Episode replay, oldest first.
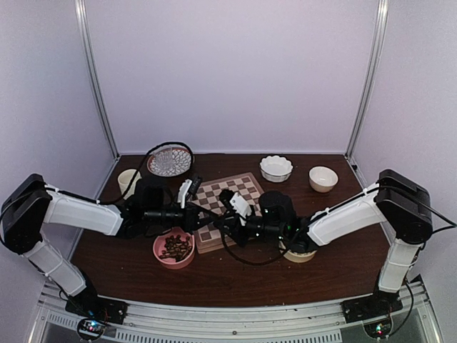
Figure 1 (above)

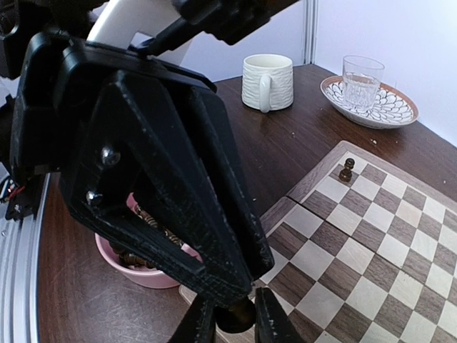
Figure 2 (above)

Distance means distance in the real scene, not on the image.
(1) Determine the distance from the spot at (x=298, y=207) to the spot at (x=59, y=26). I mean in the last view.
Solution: The 3D distance between the spot at (x=298, y=207) and the spot at (x=59, y=26) comes to 10.0 in.
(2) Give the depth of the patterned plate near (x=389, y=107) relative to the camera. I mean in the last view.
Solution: The z-distance from the camera to the patterned plate near (x=389, y=107) is 16.7 in.
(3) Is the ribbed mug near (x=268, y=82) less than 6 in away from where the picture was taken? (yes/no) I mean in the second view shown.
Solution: no
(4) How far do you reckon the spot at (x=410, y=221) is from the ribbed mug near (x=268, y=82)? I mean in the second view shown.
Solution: The estimated distance from the ribbed mug near (x=268, y=82) to the spot at (x=410, y=221) is 11.6 in.
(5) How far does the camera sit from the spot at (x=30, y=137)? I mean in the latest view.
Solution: Relative to the camera, the spot at (x=30, y=137) sits at a depth of 2.4 in.
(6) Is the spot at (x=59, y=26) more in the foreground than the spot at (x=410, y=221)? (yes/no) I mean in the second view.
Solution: yes
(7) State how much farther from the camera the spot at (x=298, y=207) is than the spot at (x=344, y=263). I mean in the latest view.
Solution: Seen from the camera, the spot at (x=298, y=207) lies further off than the spot at (x=344, y=263) by about 2.0 in.
